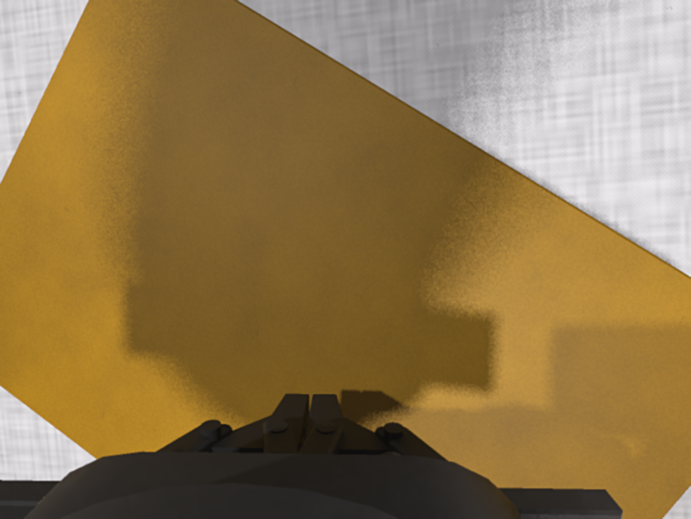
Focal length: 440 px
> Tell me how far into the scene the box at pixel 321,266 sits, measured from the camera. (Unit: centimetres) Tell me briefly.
14.4 centimeters or so.
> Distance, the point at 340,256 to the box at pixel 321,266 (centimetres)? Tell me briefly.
Estimated: 0.7 centimeters.
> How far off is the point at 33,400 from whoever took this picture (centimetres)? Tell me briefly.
The camera is 16.6 centimeters from the point at 33,400.
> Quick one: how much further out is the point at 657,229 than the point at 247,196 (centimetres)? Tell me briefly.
Looks like 4.1 centimeters.
